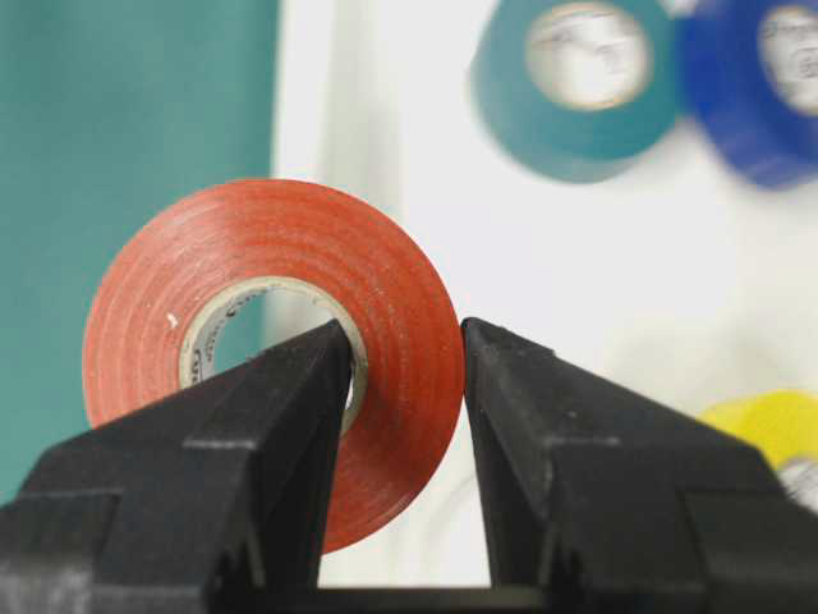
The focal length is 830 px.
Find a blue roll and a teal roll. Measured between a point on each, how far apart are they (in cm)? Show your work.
Blue roll: at (748, 54), depth ≈ 27.8 cm
Teal roll: at (575, 88), depth ≈ 28.0 cm
Offset across the image ≈ 5.8 cm
Depth offset = 28.0 − 27.8 = 0.2 cm
Straight-line distance = √(offset across the image² + depth offset²) = √(5.8² + 0.2²) = 5.8 cm
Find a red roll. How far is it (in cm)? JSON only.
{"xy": [260, 229], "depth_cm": 14.2}
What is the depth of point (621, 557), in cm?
7.8
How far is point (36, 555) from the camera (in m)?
0.08
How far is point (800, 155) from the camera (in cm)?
27.0
